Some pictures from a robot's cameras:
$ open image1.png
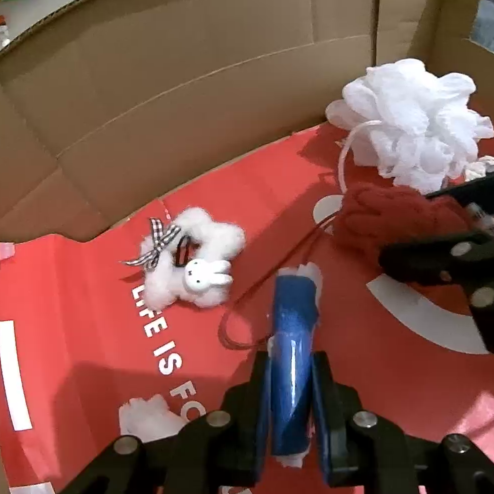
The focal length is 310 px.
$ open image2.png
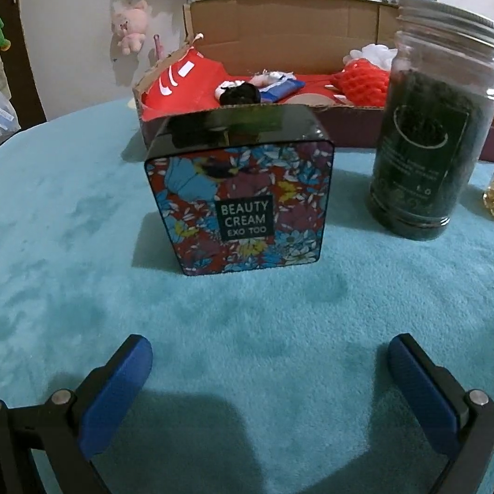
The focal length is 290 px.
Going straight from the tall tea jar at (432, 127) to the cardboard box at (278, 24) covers 358 millimetres.
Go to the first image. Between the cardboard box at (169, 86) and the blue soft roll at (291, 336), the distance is 139 millimetres.
